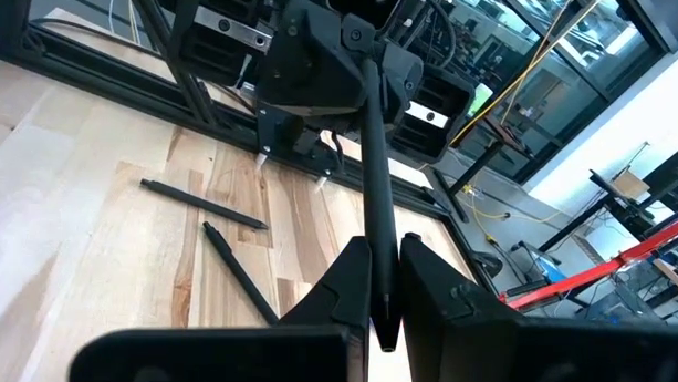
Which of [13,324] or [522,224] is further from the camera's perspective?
[522,224]

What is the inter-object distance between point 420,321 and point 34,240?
0.332 metres

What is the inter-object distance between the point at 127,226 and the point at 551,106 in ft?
18.333

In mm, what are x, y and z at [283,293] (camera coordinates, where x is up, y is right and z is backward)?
(-109, -58, -382)

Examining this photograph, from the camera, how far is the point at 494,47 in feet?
12.882

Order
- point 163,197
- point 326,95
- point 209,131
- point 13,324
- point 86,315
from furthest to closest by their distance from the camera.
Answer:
point 209,131
point 163,197
point 86,315
point 13,324
point 326,95

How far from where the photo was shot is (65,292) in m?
0.268

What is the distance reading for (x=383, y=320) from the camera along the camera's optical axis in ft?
0.293

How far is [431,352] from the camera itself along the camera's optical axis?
0.065 meters

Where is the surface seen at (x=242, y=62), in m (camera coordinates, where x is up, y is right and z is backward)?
(0.071, -0.053, -0.198)

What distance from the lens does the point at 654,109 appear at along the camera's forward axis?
4.349 meters

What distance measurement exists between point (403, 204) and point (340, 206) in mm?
174

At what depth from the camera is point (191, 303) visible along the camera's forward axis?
317 millimetres

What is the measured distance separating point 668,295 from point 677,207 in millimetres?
765

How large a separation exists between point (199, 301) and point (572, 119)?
574.8 centimetres

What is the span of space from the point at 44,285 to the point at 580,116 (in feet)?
19.232

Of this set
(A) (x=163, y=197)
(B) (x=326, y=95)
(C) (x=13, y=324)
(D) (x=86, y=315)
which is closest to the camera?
(B) (x=326, y=95)

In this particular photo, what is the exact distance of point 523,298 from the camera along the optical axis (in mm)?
445

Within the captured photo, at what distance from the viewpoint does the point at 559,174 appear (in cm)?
513.1

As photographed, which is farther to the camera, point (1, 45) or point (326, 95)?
point (1, 45)

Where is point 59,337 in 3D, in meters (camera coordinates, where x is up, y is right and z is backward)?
(-0.099, -0.191, -0.247)

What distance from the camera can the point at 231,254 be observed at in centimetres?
37.4

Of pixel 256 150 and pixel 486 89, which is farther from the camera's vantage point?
pixel 486 89
